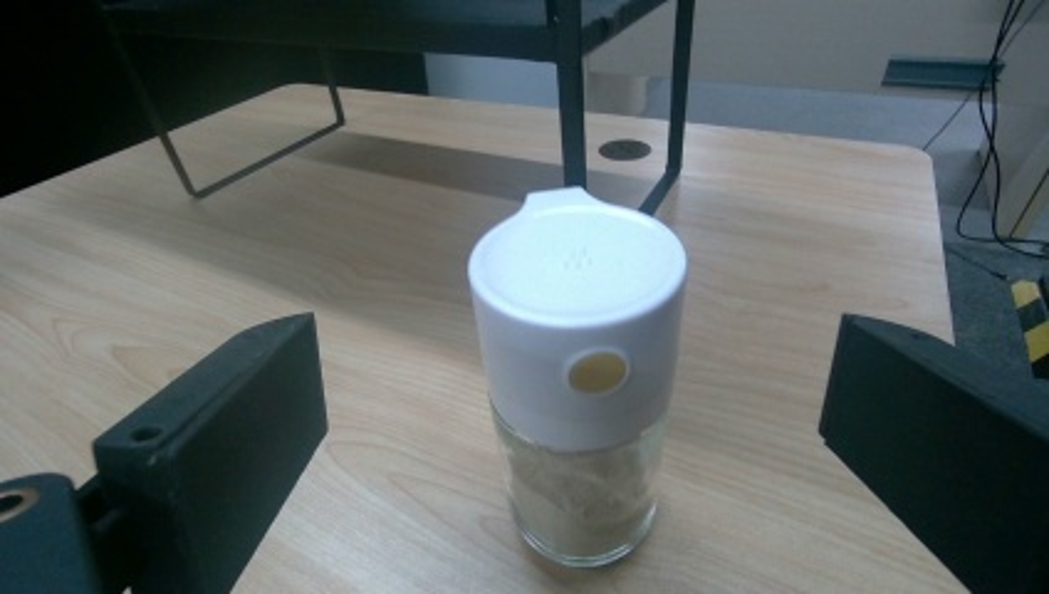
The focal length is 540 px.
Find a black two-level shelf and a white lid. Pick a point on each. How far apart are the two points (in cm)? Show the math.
Black two-level shelf: at (570, 75), depth ≈ 27.0 cm
White lid: at (577, 382), depth ≈ 15.3 cm
Gap in the image plane ≈ 13.7 cm
Depth gap = 27.0 - 15.3 = 11.7 cm
Total distance = √(gap in the image plane² + depth gap²) = √(13.7² + 11.7²) = 18.0 cm
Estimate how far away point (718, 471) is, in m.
0.264
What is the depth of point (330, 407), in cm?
31.3
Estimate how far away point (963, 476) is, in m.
0.070
